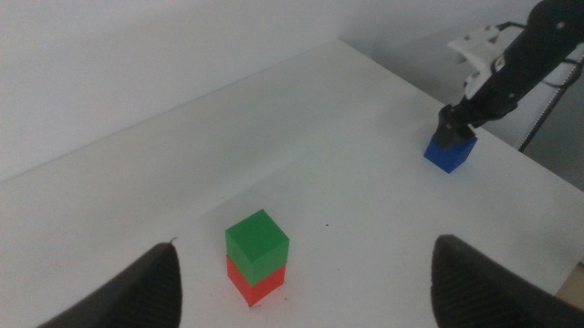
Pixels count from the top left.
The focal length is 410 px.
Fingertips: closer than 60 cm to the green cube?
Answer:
yes
